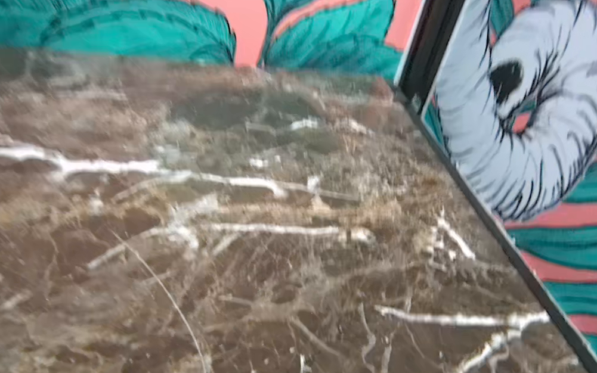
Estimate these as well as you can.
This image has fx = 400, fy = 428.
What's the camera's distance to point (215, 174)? 28.8cm
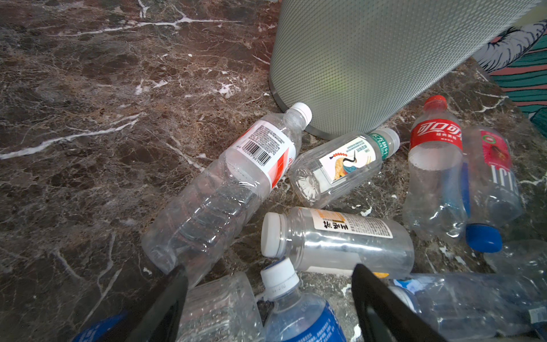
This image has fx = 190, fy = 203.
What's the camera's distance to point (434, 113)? 30.7cm
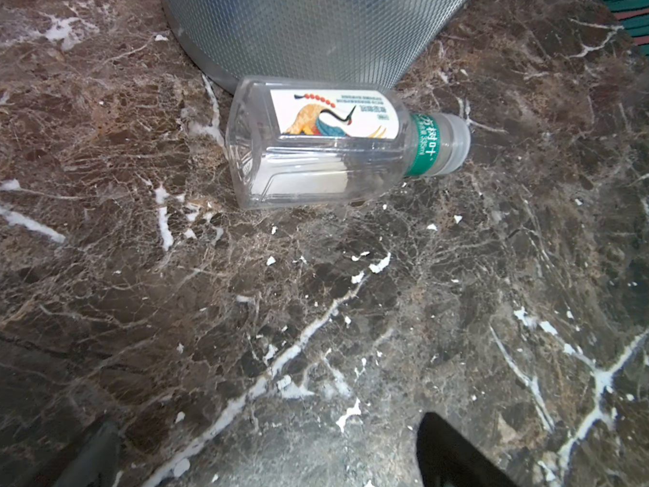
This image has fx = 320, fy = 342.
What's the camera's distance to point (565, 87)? 42.4cm
